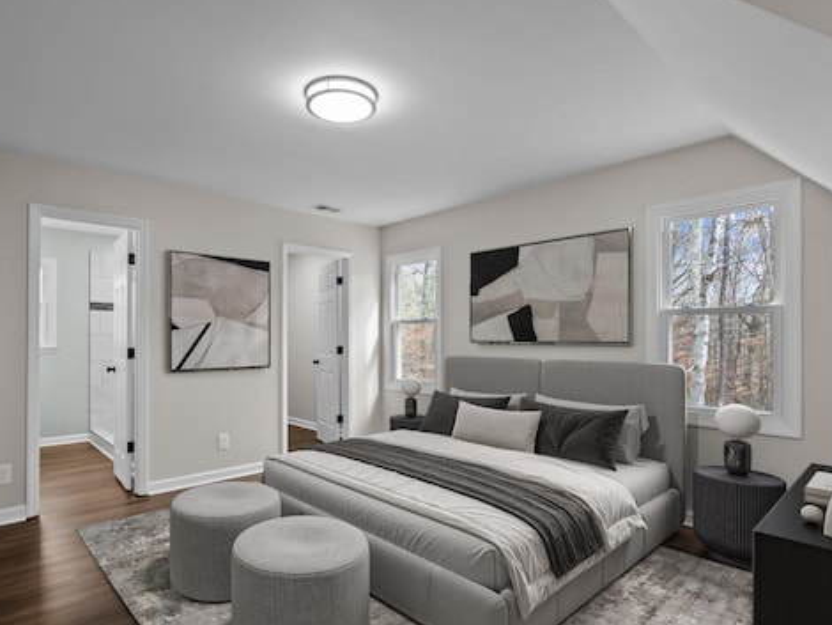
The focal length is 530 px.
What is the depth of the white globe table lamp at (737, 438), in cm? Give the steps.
Endpoints: (737, 403), (737, 476)
True size: about 40.6 cm
Apparent size = 476 - 403 = 73 px
Depth = focal length * true size / apparent size = 530 * 40.6 / 73 = 294.8 cm
